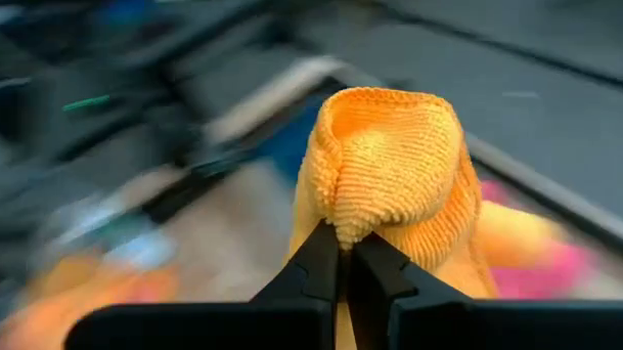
estimated depth of the spot at pixel (363, 320) (meters): 0.08
the spot at pixel (374, 23) range from camera (meters): 2.49
lens-to-spot at pixel (573, 267) distance (meters): 0.39
depth of the spot at pixel (381, 300) (meters): 0.06
depth to the spot at pixel (384, 37) (meters): 2.34
the spot at pixel (542, 169) range from camera (meters): 1.40
the spot at pixel (373, 60) depth from viewpoint (meters): 2.20
dist the spot at pixel (542, 169) to the spot at pixel (373, 60) (meters): 1.23
